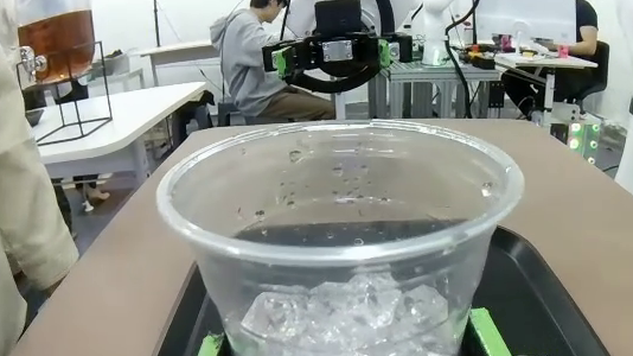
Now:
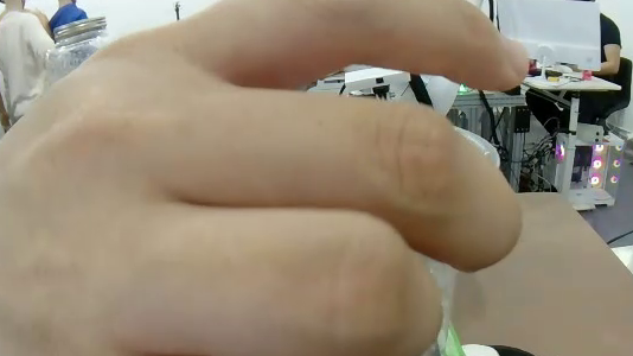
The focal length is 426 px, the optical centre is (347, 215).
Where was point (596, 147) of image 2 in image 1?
[573, 126]
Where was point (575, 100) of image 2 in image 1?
[550, 76]
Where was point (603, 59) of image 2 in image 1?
[580, 39]
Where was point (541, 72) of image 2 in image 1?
[515, 50]
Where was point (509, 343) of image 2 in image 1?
hidden
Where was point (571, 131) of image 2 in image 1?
[547, 108]
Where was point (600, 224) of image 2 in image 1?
hidden
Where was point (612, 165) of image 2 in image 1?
[589, 144]
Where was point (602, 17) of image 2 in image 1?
out of view
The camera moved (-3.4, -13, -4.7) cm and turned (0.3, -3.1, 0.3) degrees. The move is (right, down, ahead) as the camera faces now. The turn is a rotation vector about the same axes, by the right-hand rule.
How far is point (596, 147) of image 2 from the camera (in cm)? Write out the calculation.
In image 1: (573, 126)
Lens distortion: too large to triangulate
Depth by eye ≈ 242.2 cm
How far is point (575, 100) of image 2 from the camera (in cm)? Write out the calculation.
In image 1: (550, 76)
Lens distortion: too large to triangulate
Depth by eye ≈ 219.4 cm
